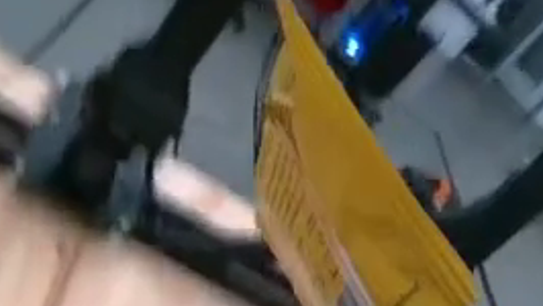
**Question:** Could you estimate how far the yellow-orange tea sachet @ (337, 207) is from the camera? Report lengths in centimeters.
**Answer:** It's roughly 9.8 cm from the lens.

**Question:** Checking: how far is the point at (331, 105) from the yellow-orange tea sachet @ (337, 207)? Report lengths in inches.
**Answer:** About 0.6 in, straight-line.

